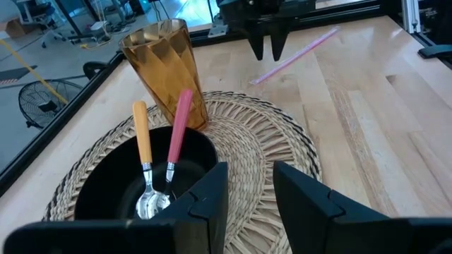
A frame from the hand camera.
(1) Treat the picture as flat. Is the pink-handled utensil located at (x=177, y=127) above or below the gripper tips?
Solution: Above.
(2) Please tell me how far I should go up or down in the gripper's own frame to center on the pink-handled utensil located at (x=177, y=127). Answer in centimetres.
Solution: 3.9 down
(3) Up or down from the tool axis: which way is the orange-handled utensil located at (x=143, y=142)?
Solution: down
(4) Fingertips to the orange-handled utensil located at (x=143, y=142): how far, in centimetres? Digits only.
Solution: 21.1
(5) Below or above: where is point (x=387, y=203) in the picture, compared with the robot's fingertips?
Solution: Below.
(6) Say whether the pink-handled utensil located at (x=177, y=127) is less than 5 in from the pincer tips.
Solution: No.
